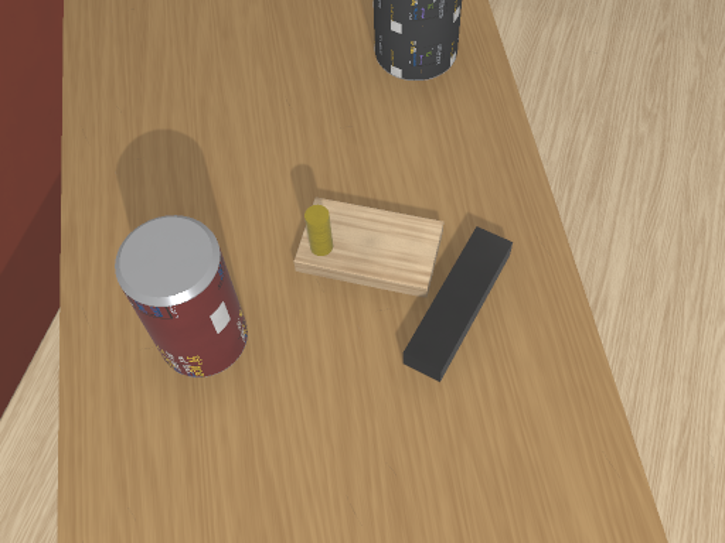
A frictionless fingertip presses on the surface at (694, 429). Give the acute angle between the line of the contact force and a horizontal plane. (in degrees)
90°

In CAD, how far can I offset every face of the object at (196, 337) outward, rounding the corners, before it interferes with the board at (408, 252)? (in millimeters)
54 mm

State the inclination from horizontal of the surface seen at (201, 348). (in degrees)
90°

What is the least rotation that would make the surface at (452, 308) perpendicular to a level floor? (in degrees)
90°

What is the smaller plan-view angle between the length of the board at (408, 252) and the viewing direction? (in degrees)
72°

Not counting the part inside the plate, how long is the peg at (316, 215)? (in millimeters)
44 mm

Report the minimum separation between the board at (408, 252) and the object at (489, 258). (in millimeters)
9 mm

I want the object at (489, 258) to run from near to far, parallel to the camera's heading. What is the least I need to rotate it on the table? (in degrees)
33°

